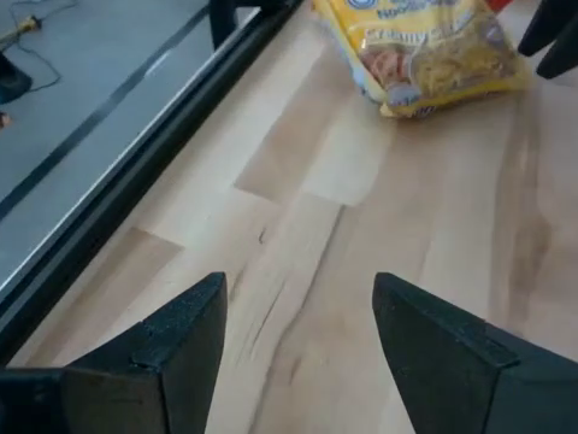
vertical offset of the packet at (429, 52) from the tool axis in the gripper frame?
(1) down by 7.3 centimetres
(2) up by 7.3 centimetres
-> 2
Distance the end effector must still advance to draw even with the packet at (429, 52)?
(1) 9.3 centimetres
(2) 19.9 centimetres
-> 2
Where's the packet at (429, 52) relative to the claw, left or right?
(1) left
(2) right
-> 2
